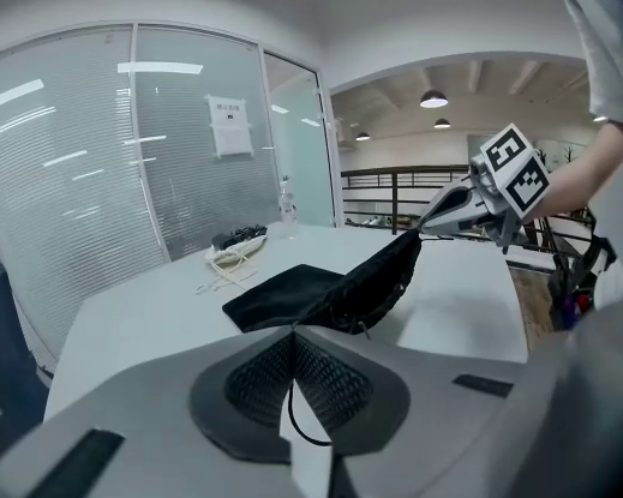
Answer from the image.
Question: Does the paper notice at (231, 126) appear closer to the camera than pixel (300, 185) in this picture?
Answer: Yes

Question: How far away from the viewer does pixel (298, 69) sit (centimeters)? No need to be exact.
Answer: 156

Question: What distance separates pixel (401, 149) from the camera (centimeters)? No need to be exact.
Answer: 482

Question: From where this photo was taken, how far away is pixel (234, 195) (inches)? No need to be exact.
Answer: 51

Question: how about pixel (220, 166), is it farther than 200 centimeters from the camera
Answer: No

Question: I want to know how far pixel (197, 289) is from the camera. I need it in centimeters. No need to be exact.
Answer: 43

